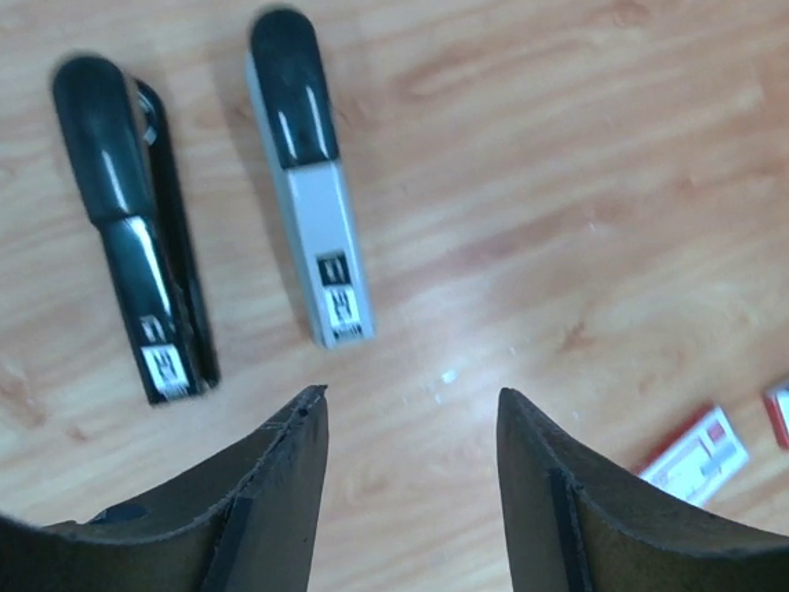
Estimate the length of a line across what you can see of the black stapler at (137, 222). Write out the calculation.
Actual size ~ 13.9 cm
Opposite edges: (97, 57), (181, 396)
Size in pixels = sqrt((181 - 97)**2 + (396 - 57)**2) = 349 px
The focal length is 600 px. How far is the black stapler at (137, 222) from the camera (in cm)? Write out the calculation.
Distance = focal length * actual size / size in pixels = 600 * 13.9 / 349 = 23.9 cm
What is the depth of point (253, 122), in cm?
29.2
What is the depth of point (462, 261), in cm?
31.9
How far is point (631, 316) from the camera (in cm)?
34.2
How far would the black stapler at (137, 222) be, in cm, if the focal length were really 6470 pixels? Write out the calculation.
Distance = focal length * actual size / size in pixels = 6470 * 13.9 / 349 = 257.7 cm
